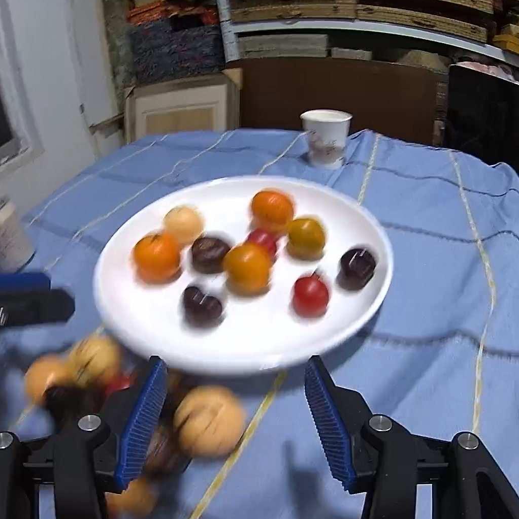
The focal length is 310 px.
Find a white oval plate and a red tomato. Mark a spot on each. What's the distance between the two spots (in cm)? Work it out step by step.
White oval plate: pixel (259, 335), depth ≈ 22.4 cm
Red tomato: pixel (310, 293), depth ≈ 21.9 cm
Offset in the image plane ≈ 4.7 cm
Depth offset = 22.4 − 21.9 = 0.5 cm
Distance = √(offset in the image plane² + depth offset²) = √(4.7² + 0.5²) = 4.7 cm
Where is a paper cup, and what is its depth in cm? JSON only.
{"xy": [326, 126], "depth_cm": 39.5}
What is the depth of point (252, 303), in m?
0.249
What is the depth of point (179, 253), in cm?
26.9
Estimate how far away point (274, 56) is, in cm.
107.8
